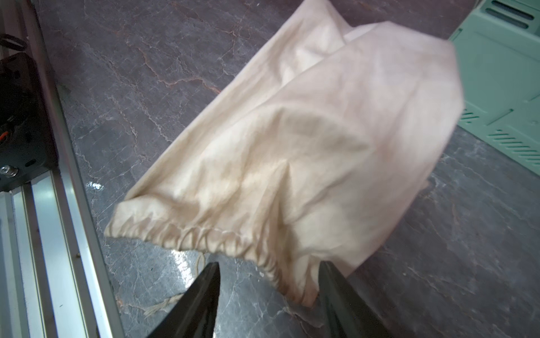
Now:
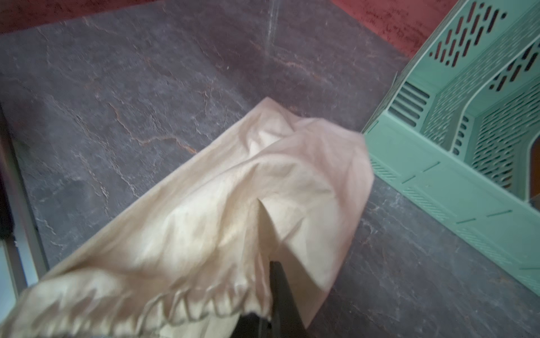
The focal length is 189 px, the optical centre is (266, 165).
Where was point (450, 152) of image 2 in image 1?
out of view
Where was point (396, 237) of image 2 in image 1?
[473, 193]
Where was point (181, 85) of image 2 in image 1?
[208, 26]
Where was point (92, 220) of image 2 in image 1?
[123, 157]
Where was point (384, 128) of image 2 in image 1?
[473, 37]
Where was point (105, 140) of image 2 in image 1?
[134, 82]
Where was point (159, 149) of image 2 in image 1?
[185, 91]
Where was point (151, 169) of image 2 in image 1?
[177, 110]
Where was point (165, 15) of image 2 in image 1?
out of view
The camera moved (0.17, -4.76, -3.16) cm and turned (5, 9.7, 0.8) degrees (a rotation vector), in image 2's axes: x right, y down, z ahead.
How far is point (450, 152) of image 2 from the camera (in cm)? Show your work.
Same point in image 1: out of view, so can't triangulate
Estimated depth ≈ 21.1 cm
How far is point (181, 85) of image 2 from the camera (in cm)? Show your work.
Same point in image 1: (208, 26)
Lens distortion: small, but non-square pixels can throw off triangulation
Estimated depth ≈ 32.3 cm
